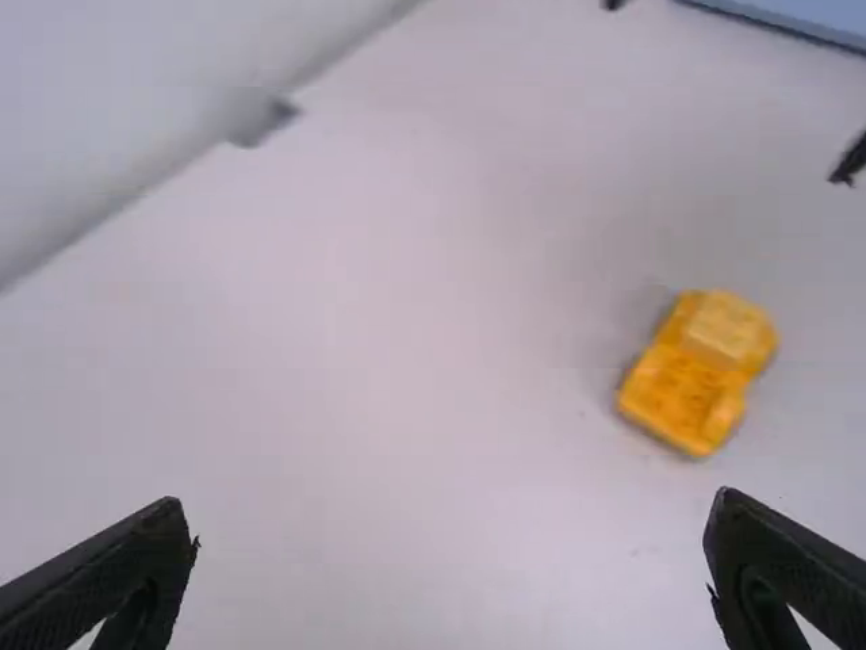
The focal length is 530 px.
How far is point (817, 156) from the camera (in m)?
0.396
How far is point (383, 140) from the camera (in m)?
0.437
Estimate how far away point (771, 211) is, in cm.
37.1
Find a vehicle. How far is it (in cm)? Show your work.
Pixel: (692, 371)
Opposite edges: (657, 438), (744, 299)
Size in the image = sqrt((744 - 657)^2 + (438 - 299)^2) = 164 px
True size ≈ 9.1 cm
Distance = focal length * true size / size in the image = 530 * 9.1 / 164 = 29.4 cm
